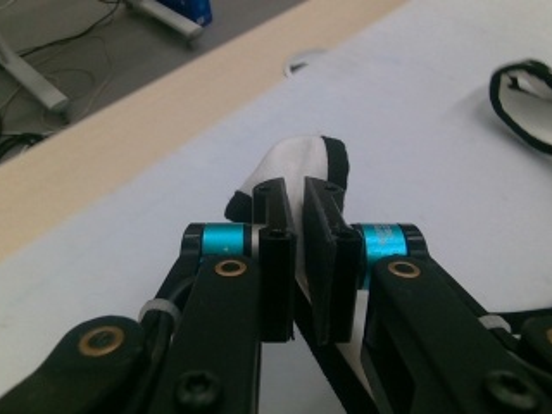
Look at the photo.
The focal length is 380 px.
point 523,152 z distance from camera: 0.223m.
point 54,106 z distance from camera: 1.194m.
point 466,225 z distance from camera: 0.195m.
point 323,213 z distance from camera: 0.098m.
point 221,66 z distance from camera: 0.298m.
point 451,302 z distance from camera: 0.065m.
